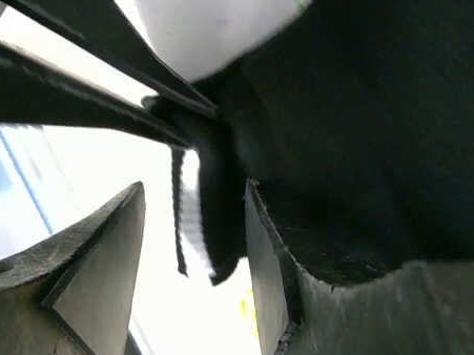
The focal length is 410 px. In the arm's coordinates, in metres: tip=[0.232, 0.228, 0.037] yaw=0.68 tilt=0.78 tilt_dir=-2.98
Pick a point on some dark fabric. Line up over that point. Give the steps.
Dark fabric: pixel (385, 111)
Spot straight below the gripper: (195, 190)
Gap right in the image ~ 0.054 m
Gap up in the image ~ 0.043 m
Image right, in the arm's axes = (cos(yaw), sin(yaw)) = (cos(0.68), sin(0.68)) = (0.778, 0.629)
Image up, in the arm's axes = (-sin(yaw), cos(yaw)) = (-0.629, 0.778)
Move = gap right * image right + gap up * image up = 0.054 * (0.778, 0.629) + 0.043 * (-0.629, 0.778) = (0.015, 0.067) m
New position = tip + move = (0.232, 0.228) + (0.015, 0.067) = (0.247, 0.295) m
Distance to move = sqrt(0.015**2 + 0.067**2) = 0.069 m
Lined up already (within 0.02 m)? 0.069 >= 0.02, so no
